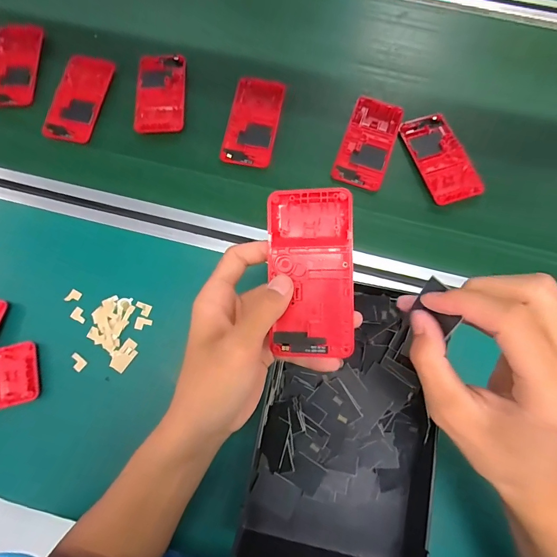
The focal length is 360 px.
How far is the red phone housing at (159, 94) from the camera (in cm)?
46.9
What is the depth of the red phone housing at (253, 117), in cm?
45.9
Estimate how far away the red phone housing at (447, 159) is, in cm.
44.2
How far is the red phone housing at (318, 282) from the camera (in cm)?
26.2
